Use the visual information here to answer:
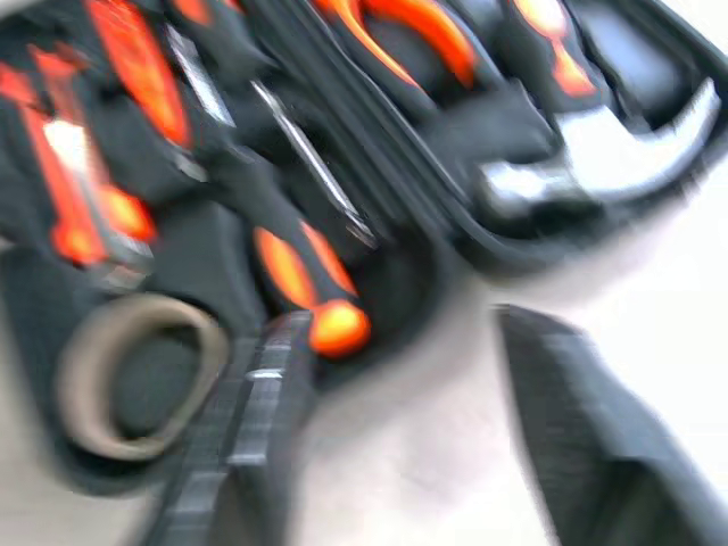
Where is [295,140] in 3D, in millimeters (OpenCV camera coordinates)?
(-26, -54, 187)

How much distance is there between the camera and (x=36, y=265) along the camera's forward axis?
0.166 meters

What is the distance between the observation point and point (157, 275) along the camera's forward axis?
0.560 feet

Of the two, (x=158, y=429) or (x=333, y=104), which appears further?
(x=333, y=104)

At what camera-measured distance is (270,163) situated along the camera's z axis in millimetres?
183

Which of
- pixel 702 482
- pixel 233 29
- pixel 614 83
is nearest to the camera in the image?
pixel 702 482

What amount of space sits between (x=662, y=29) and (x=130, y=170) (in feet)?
0.750

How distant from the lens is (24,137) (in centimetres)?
19.5

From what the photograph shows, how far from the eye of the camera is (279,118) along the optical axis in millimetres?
191

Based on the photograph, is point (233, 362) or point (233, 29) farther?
point (233, 29)

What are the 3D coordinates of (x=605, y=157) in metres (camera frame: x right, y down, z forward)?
(0.092, -0.042, 0.164)

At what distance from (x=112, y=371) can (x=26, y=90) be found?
0.486 feet

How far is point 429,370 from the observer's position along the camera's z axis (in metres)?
0.153

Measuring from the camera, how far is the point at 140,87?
0.204 meters

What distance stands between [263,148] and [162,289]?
0.071 meters

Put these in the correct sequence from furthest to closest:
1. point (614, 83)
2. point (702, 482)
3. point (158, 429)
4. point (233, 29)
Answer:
point (233, 29) > point (614, 83) > point (158, 429) > point (702, 482)

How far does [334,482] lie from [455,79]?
0.162 m

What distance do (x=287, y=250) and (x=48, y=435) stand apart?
0.328 feet

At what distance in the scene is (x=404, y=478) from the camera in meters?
0.143

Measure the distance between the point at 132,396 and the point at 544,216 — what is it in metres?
0.158

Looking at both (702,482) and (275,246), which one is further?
(275,246)

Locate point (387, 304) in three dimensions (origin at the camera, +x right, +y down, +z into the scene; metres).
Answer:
(0.010, 0.012, 0.157)

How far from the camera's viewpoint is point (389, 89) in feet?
0.612
